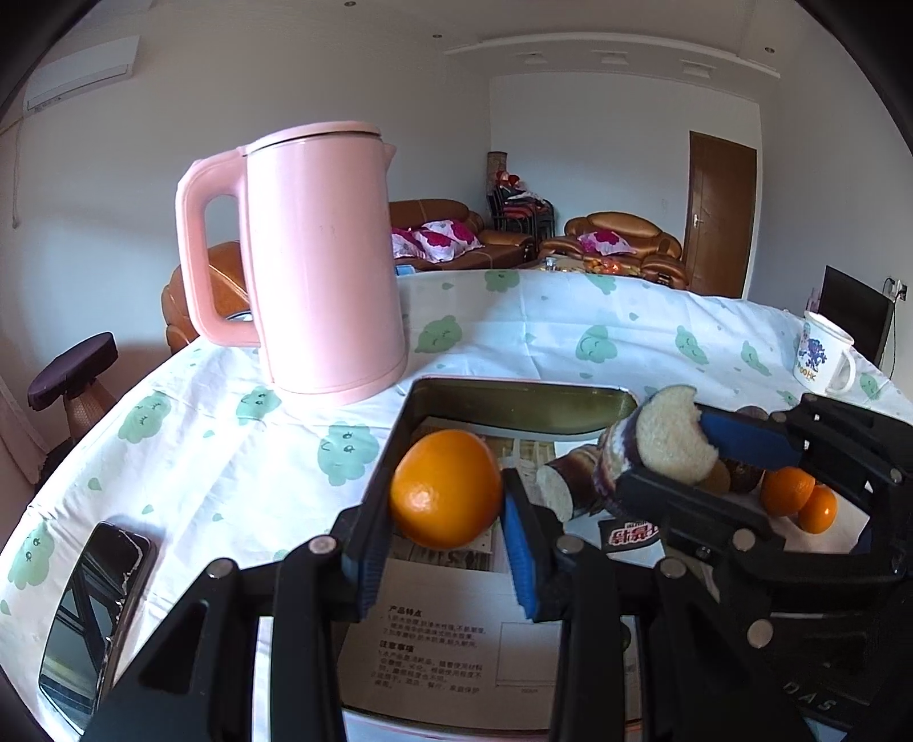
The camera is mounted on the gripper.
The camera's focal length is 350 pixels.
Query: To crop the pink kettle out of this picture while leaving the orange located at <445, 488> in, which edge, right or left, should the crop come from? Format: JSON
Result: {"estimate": "left"}
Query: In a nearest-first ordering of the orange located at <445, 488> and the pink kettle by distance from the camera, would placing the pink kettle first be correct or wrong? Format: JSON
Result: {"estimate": "wrong"}
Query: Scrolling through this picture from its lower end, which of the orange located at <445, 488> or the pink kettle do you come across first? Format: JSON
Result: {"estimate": "the orange"}
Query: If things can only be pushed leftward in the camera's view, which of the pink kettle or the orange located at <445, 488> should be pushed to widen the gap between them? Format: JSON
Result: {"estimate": "the pink kettle"}
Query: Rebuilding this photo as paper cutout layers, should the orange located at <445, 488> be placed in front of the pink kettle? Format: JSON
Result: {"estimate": "yes"}
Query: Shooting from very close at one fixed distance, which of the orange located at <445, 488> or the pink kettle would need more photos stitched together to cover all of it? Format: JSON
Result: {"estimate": "the pink kettle"}
